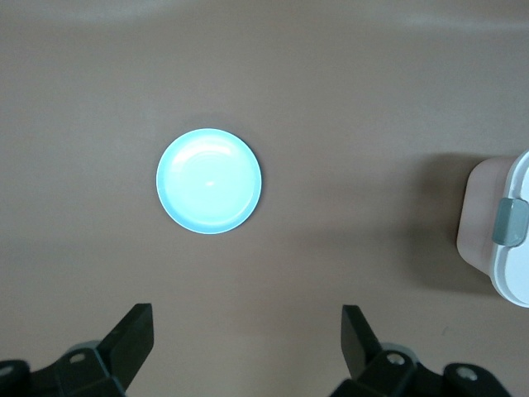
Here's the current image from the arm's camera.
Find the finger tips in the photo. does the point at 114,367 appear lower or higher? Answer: lower
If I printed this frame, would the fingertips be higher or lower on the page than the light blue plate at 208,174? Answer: lower
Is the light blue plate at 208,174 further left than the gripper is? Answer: yes
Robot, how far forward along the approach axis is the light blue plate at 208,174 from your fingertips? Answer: approximately 42.1 cm
